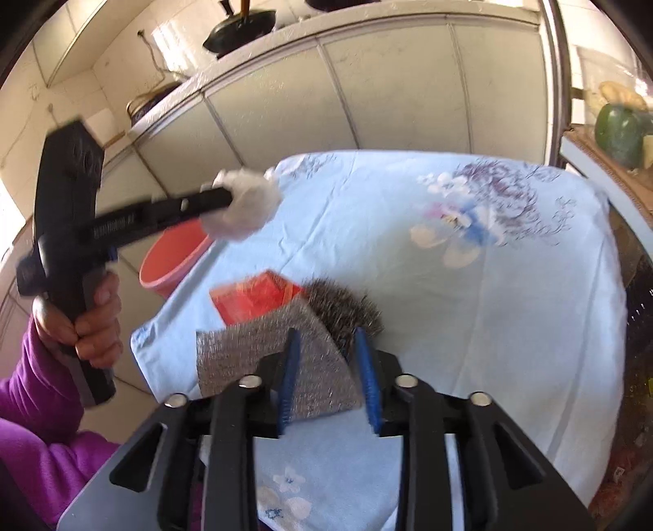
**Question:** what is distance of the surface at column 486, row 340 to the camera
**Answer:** 15.3cm.

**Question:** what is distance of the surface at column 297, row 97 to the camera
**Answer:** 62.4cm.

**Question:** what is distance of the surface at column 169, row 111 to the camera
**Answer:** 60.7cm.

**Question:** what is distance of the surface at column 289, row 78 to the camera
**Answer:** 57.4cm.

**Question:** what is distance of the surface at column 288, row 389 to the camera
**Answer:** 8.4cm.

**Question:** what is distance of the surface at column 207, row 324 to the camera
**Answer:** 25.8cm.

